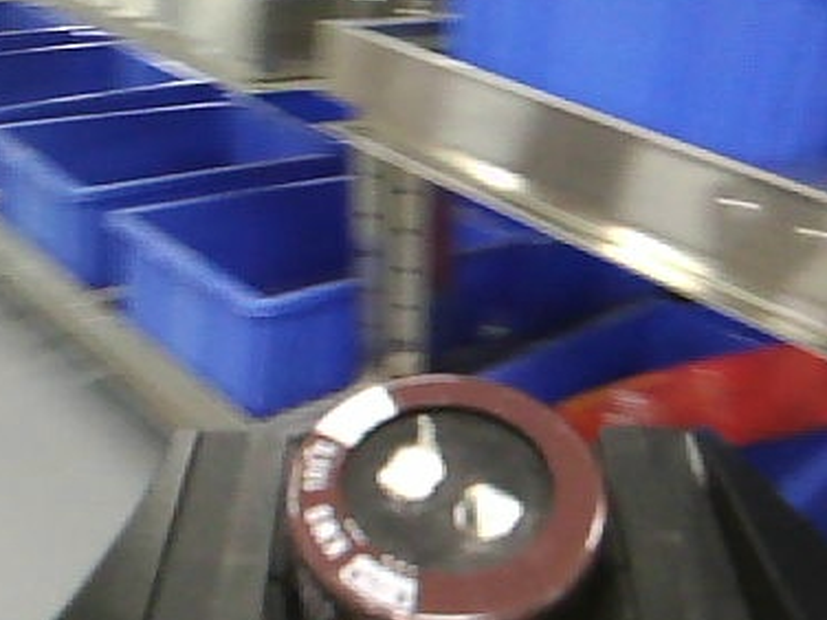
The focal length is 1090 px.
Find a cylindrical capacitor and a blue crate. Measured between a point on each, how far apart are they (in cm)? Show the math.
Cylindrical capacitor: pixel (445, 502), depth ≈ 10.5 cm
Blue crate: pixel (225, 247), depth ≈ 166.3 cm
Gap across the image ≈ 32.6 cm
Depth gap = 166.3 - 10.5 = 155.8 cm
Total distance = √(gap across the image² + depth gap²) = √(32.6² + 155.8²) = 159.2 cm
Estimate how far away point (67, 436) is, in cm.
197.6
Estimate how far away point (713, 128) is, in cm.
73.6
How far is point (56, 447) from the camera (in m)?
1.951
